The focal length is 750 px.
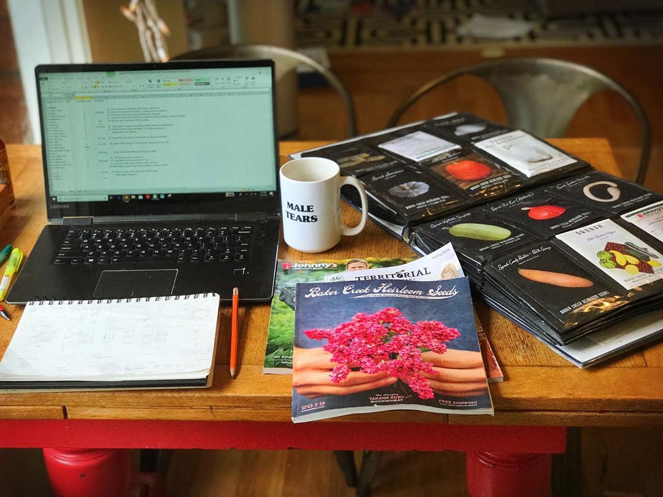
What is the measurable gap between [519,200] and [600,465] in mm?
823

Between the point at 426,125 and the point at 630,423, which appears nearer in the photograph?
the point at 630,423

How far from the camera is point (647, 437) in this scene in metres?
1.70

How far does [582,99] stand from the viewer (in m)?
1.63

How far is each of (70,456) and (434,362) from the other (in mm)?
541

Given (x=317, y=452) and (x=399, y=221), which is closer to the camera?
(x=399, y=221)

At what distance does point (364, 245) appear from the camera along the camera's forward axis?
111 centimetres

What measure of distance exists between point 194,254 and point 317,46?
125 inches

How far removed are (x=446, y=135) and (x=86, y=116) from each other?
1.96ft

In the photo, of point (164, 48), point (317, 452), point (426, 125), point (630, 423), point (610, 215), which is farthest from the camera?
point (164, 48)

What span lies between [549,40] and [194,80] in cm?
331

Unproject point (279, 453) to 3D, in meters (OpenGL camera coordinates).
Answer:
(-0.12, -0.46, -1.69)

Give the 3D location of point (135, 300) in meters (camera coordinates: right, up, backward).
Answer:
(-0.25, -0.07, -0.95)

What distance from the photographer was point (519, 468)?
39.8 inches

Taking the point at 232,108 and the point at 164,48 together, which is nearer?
the point at 232,108

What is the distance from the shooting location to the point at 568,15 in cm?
427

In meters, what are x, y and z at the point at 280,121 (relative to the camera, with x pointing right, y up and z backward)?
(-0.21, 0.52, -3.06)

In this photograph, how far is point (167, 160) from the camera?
45.2 inches

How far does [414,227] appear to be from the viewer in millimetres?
1062

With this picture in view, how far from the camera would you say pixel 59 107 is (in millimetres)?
1126

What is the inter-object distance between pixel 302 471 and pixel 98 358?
893mm

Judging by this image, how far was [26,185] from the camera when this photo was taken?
1.29m

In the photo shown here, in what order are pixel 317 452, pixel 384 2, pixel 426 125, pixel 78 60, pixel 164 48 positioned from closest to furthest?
pixel 426 125 < pixel 317 452 < pixel 78 60 < pixel 164 48 < pixel 384 2
